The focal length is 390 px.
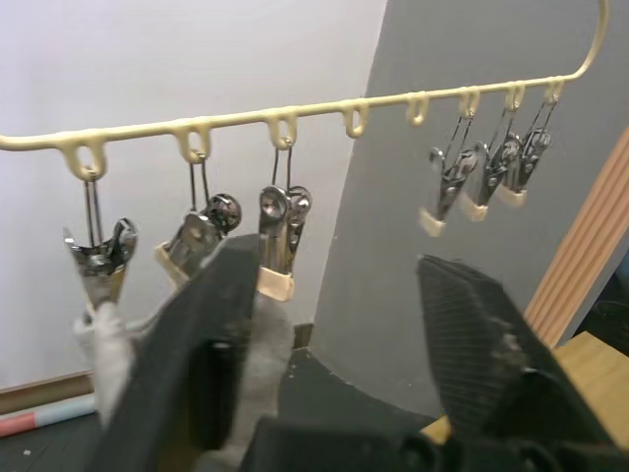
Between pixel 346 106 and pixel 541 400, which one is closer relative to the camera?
pixel 541 400

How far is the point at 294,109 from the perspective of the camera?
0.584 feet

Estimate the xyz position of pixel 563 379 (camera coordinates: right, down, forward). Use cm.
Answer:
(4.1, 2.3, 6.2)

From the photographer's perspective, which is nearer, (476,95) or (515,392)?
(515,392)

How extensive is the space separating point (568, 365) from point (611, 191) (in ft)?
0.64

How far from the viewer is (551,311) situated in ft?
1.58

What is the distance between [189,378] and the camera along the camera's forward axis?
58 millimetres

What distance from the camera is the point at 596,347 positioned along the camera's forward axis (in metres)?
0.44

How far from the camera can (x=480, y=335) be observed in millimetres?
72

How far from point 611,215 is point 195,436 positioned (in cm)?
49.4

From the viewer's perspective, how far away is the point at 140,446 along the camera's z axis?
4.6 cm

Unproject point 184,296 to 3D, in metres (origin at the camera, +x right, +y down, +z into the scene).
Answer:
(-0.025, 0.012, 0.073)

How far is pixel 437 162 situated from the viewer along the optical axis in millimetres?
243

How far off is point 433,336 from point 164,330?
2.29 inches

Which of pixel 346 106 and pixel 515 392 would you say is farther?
pixel 346 106

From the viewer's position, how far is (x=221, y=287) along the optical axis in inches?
2.91

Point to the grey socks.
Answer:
[110, 344]

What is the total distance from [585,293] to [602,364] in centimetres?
8.0
